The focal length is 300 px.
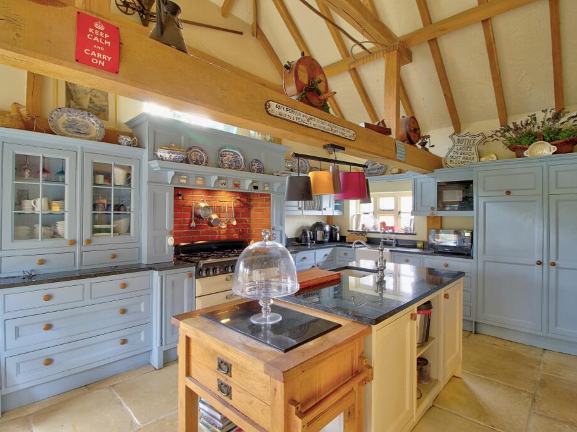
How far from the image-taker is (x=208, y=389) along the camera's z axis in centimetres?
151

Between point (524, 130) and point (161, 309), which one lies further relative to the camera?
point (524, 130)

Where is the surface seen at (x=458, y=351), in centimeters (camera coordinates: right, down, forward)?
(155, 124, 270)

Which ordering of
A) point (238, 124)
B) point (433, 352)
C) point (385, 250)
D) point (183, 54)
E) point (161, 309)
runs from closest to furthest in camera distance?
point (183, 54) → point (238, 124) → point (433, 352) → point (161, 309) → point (385, 250)

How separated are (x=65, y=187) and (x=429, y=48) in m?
4.34

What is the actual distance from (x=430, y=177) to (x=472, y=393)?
2.86 m

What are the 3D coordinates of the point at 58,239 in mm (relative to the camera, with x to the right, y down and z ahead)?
(-1969, 201, 2701)

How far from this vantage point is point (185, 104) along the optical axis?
5.18 feet

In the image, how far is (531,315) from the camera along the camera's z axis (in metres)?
3.33

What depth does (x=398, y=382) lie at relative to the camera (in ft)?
5.92

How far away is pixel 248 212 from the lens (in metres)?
4.35

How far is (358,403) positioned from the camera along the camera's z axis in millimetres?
1507

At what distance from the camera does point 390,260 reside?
447cm

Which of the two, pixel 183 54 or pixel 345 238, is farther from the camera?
pixel 345 238

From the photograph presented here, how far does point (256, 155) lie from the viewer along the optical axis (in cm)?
396

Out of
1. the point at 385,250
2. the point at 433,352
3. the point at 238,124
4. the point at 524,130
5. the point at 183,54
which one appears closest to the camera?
the point at 183,54

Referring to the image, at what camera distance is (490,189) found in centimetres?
361

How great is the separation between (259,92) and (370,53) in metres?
2.48

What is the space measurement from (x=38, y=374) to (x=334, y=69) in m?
4.78

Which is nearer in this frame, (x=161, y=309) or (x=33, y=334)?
(x=33, y=334)

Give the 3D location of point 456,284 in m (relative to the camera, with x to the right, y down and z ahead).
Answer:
(1.48, 0.61, 2.61)

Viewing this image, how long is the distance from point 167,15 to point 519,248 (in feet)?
13.2

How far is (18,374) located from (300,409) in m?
2.39
